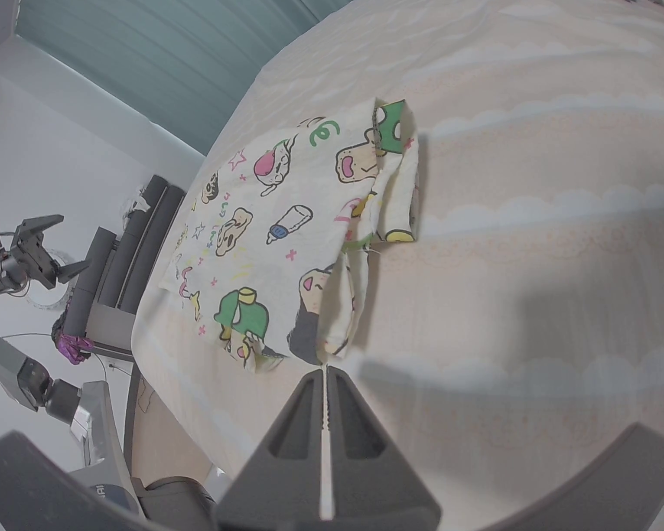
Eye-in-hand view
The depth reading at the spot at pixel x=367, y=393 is 101 mm.
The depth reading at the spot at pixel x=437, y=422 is 80 mm.
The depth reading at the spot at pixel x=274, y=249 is 147 mm.
